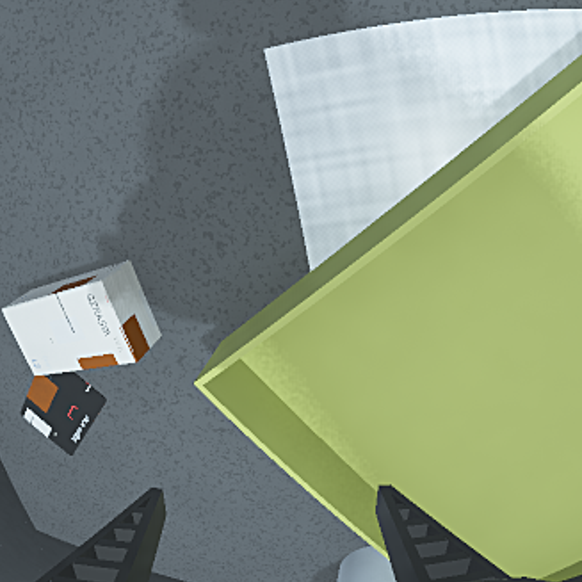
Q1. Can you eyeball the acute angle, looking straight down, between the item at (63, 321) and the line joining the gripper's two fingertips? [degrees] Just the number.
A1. 18

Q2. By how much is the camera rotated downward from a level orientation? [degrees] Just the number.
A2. 64

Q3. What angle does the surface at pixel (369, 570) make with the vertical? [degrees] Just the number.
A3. 0

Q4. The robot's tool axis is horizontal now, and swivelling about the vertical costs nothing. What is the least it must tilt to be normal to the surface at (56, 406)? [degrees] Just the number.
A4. 90

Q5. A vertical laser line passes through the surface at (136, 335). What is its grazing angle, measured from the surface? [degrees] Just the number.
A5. 1

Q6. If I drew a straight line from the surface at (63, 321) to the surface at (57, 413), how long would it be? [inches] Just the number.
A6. 5

